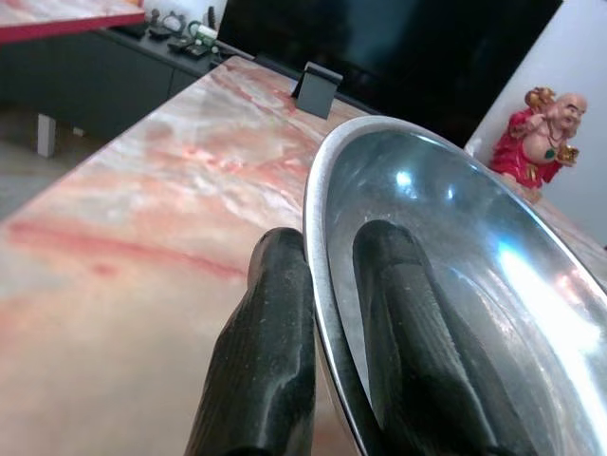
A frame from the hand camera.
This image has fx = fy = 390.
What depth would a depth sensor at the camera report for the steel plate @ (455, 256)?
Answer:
Estimated at 19.1 cm.
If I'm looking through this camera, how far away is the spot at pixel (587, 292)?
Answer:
19.0 cm, roughly.
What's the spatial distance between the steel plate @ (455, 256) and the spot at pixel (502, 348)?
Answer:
I get 4.6 cm.
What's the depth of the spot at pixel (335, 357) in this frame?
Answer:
It's about 7.1 cm away.
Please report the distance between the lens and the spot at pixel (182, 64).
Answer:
I'd say 115.8 cm.
